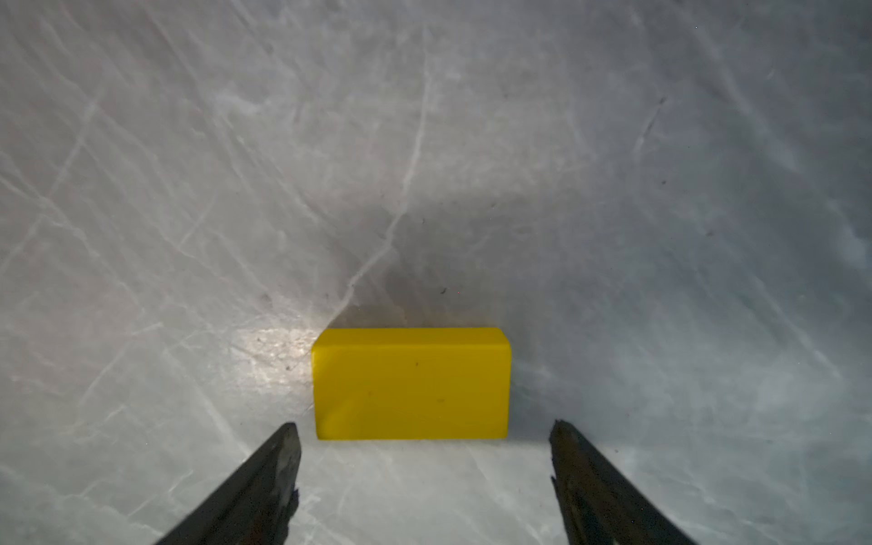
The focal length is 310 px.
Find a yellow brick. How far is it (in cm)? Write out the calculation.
Position in the image: (401, 383)
Edges: (313, 384), (509, 383)
Apparent span = √((509 − 313)² + (384 − 383)²) = 196 px
Actual span ≈ 6.0 cm
Depth = focal length × actual span / apparent span = 310 × 6.0 / 196 = 9.5 cm
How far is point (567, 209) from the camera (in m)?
0.100
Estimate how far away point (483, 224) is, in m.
0.100
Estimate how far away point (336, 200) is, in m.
0.099
